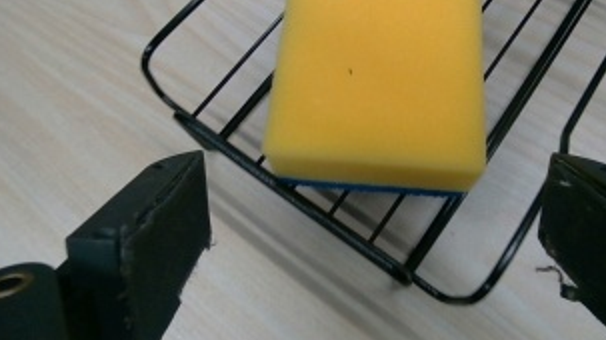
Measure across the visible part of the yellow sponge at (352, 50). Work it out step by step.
True span: about 6.6 cm
Endpoints: (281, 50), (481, 50)
Span in pixels = 481 - 281 = 200 px
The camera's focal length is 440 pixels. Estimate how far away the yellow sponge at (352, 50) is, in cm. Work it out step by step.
Depth = focal length * true span / span in pixels = 440 * 6.6 / 200 = 14.5 cm
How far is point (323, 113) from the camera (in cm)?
13.6
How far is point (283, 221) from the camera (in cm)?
19.4
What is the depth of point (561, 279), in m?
0.178
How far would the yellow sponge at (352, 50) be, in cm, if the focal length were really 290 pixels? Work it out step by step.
Depth = focal length * true span / span in pixels = 290 * 6.6 / 200 = 9.6 cm
